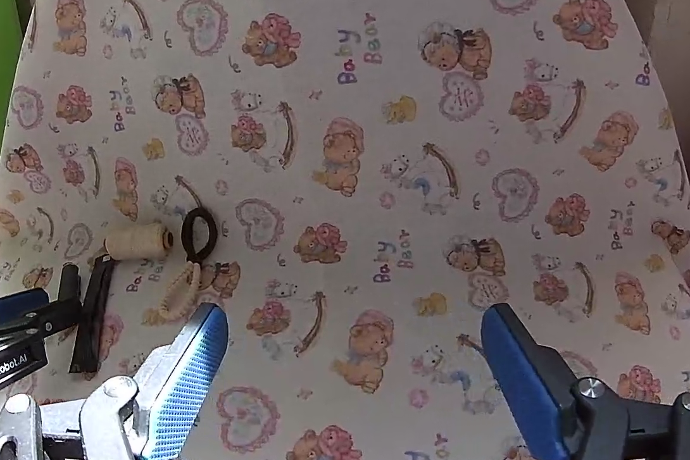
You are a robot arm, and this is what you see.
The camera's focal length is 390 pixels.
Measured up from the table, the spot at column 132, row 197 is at 3 cm.
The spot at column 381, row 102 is 9 cm above the table.
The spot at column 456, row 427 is 0 cm above the table.
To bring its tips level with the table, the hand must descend 7 cm.
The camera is 19 cm above the table.
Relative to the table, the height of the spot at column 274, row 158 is 6 cm.
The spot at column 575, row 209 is 2 cm above the table.
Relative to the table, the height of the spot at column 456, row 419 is 0 cm.
